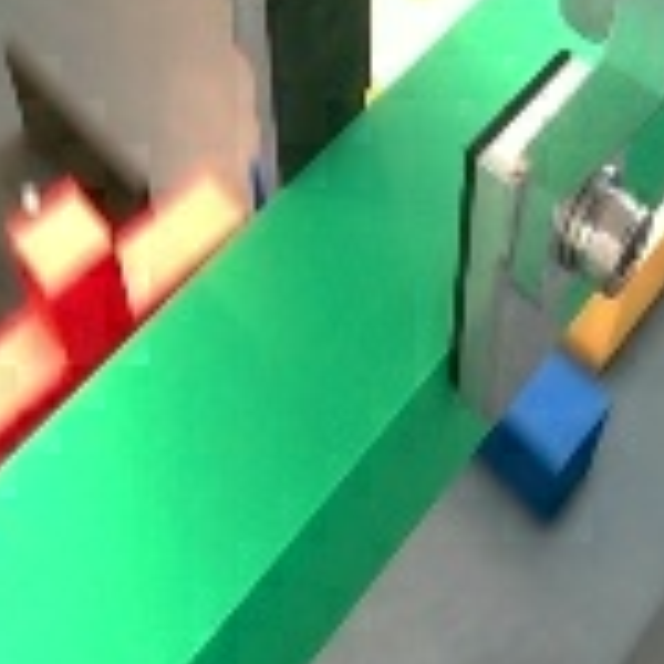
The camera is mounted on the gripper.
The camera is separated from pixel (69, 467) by 0.122 metres.
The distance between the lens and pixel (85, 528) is 0.117 metres.
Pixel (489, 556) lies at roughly 0.382 metres from the camera.
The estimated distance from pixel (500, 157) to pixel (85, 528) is 0.066 metres.
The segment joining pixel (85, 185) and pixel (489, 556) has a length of 0.261 metres.
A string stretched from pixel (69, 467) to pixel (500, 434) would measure 0.286 metres.
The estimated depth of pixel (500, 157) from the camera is 0.106 metres.
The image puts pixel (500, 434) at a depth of 0.384 metres.
